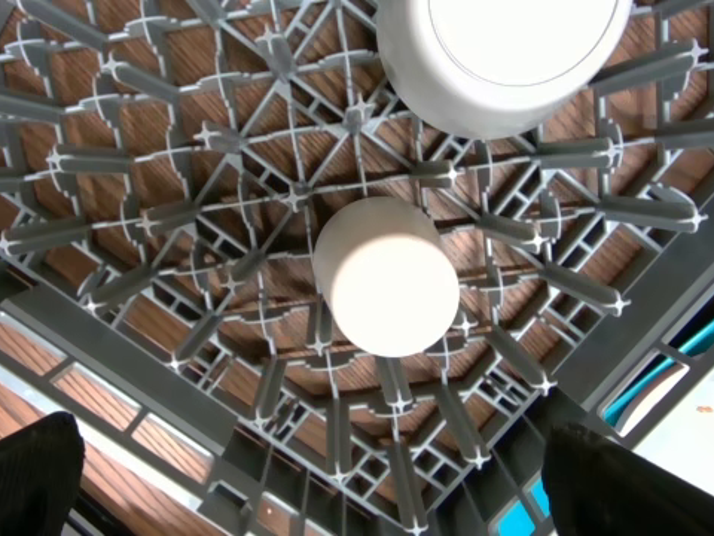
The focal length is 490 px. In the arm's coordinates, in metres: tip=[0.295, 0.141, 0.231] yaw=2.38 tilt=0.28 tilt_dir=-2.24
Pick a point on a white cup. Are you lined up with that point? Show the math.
White cup: pixel (490, 60)
Spot straight below the gripper: (320, 291)
Offset right in the picture ≈ 0.074 m
Offset up in the picture ≈ 0.105 m
Picture right, in the arm's axes = (cos(yaw), sin(yaw)) = (cos(2.38), sin(2.38)) = (-0.724, 0.690)
Picture up, in the arm's axes = (-sin(yaw), cos(yaw)) = (-0.690, -0.724)
Move = offset right * picture right + offset up * picture up = 0.074 * (-0.724, 0.690) + 0.105 * (-0.690, -0.724) = (-0.126, -0.025) m
Goal = tip + move = (0.295, 0.141) + (-0.126, -0.025) = (0.169, 0.116) m
Distance to move = sqrt((-0.126)^2 + (-0.025)^2) = 0.128 m
Lined up (within 0.02 m)? 0.128 >= 0.02, so no
